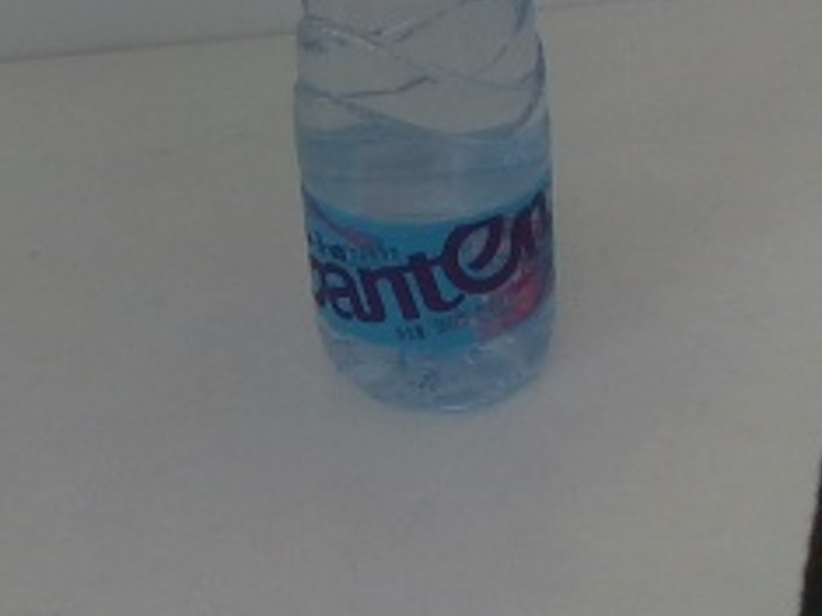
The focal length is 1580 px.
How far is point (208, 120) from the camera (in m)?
0.59
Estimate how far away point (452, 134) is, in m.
0.37
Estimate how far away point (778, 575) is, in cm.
35.4
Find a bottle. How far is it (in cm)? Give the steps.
Pixel: (421, 99)
Edge pixels: (296, 91), (544, 77)
Size in the image = sqrt((544 - 296)^2 + (91 - 77)^2) = 248 px
Physical size ≈ 6.0 cm
Distance from the camera = focal length * physical size / size in the image = 1580 * 6.0 / 248 = 38.2 cm
